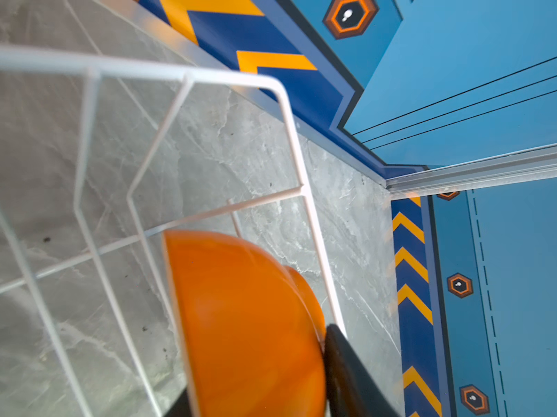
Prompt: How far does the spot at pixel column 512, row 165 sit from the spot at pixel column 477, row 280 in centimeters?
Response: 22.1 cm

Prompt: Depth reading at the spot at pixel column 531, row 187 in centimeters?
Response: 44.1 cm

Prompt: How far does the camera sit from the spot at pixel column 521, row 368 in centimeters?
Response: 41.6 cm

Prompt: Estimate the camera's range to the spot at pixel column 334, row 27. (in centimeters)
Response: 21.9 cm

Prompt: distance from camera to the spot at pixel column 449, row 318 in centimeters?
Response: 49.8 cm

Prompt: Which one is less deep in the scene, the spot at pixel column 477, row 280 or the spot at pixel column 329, row 82?
Response: the spot at pixel column 329, row 82

